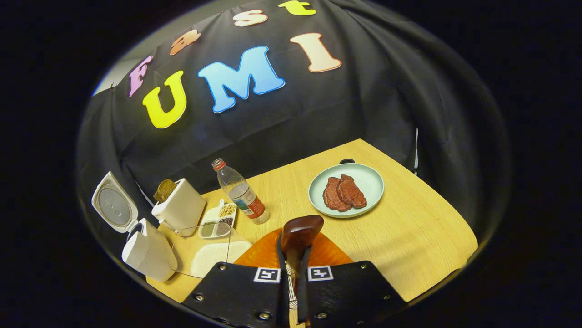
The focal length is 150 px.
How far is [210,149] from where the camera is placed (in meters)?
0.64

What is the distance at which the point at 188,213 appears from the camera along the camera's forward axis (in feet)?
1.33

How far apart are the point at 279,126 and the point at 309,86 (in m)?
0.25

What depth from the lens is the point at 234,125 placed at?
23.92 inches

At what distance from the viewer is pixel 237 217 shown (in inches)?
16.71

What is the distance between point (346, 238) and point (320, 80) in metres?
0.67

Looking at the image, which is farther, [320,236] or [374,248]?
[374,248]

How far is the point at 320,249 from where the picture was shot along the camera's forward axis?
9.8cm

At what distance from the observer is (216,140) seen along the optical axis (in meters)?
0.62

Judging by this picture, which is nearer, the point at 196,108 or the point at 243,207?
the point at 243,207

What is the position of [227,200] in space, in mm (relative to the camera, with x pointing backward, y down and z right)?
(-528, 152, -260)

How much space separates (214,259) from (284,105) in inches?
27.04

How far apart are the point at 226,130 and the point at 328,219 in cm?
59.2

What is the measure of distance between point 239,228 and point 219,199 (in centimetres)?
23.2

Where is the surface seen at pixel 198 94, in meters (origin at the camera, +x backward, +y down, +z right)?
(-0.506, -0.386, -0.451)

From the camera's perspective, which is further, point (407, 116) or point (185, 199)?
point (407, 116)

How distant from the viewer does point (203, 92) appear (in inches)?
19.95

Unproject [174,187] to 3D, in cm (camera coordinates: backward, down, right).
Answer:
(-41.6, 9.0, -44.8)

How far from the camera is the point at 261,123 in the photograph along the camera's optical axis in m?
0.62

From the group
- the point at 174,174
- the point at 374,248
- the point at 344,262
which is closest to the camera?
the point at 344,262

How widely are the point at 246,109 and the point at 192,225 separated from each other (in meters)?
0.59

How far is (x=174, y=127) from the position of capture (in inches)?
21.36

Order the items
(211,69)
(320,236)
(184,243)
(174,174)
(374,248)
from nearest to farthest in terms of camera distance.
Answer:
1. (320,236)
2. (374,248)
3. (184,243)
4. (211,69)
5. (174,174)
